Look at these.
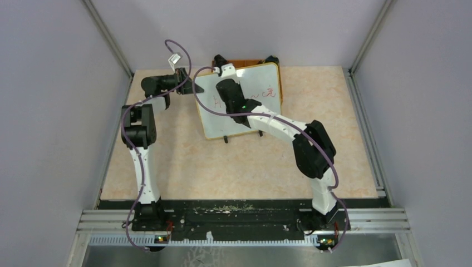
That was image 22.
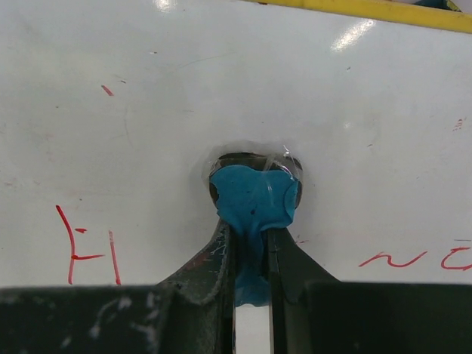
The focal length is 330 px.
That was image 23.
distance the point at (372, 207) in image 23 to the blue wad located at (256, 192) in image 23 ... 6.6 cm
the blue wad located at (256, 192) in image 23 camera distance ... 11.9 cm
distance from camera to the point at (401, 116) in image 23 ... 12.6 cm
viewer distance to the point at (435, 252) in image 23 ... 16.7 cm
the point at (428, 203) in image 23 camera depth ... 15.0 cm
